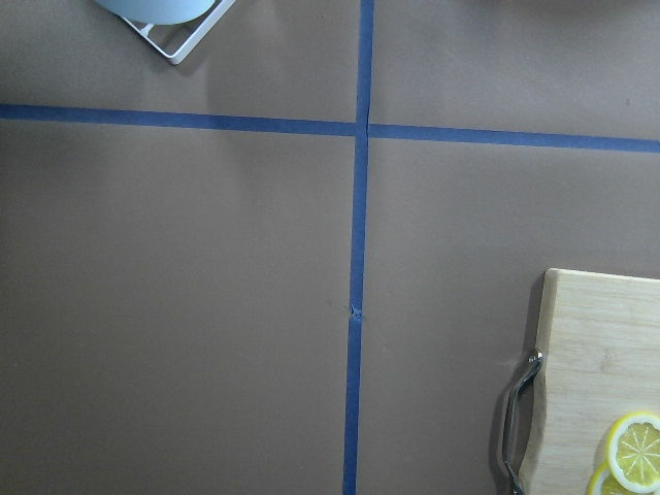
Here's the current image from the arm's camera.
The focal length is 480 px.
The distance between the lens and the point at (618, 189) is 37.0 centimetres.
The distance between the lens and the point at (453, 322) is 36.2 centimetres.
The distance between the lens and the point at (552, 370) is 35.5 centimetres.
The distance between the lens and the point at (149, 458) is 34.5 centimetres.
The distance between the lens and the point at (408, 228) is 35.6 centimetres.
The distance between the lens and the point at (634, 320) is 35.9 centimetres.
